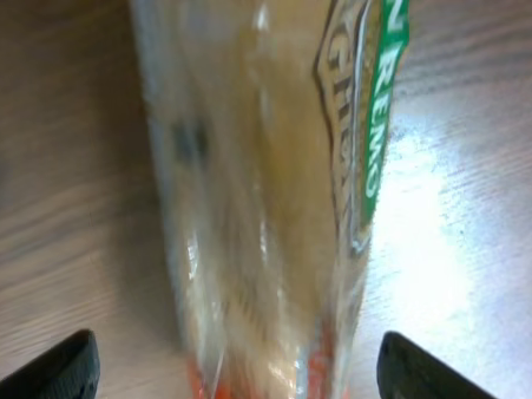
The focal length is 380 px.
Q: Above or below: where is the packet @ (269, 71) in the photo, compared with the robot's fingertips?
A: above
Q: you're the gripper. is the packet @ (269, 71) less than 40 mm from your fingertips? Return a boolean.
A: false
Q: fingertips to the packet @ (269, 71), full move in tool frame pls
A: right by 9 mm, then up by 63 mm, then forward by 37 mm
